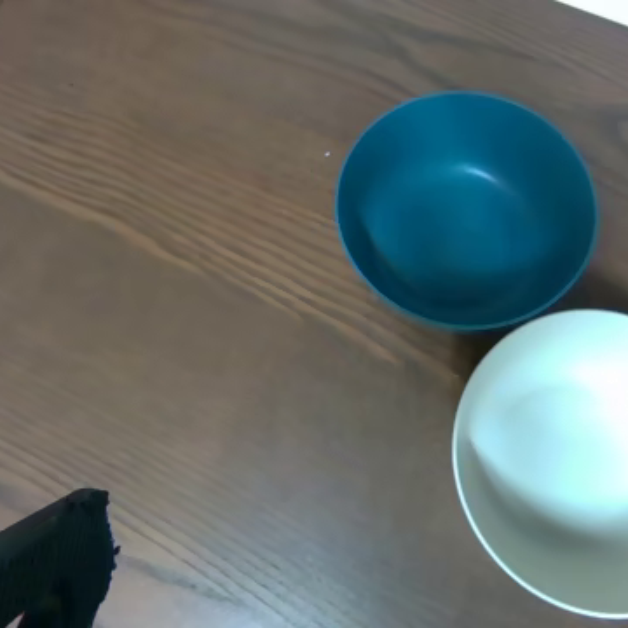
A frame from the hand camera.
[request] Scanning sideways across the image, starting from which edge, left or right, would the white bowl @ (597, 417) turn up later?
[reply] Left
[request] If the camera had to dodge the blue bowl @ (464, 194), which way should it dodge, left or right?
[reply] Left
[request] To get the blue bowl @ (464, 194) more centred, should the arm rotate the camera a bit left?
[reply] No
